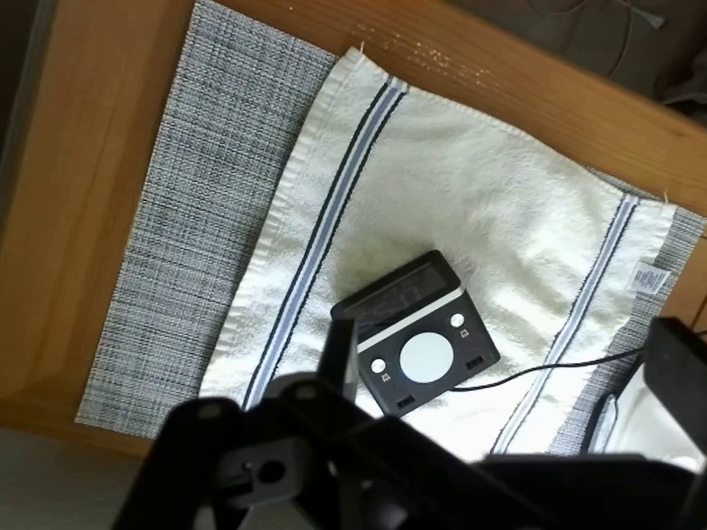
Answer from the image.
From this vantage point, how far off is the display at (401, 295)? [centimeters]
40.9 cm

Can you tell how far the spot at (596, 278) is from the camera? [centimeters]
45.7 cm

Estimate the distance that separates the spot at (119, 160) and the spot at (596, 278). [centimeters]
39.2 cm

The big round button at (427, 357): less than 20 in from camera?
Yep

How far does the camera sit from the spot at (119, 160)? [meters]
0.400 m

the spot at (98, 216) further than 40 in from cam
Nope

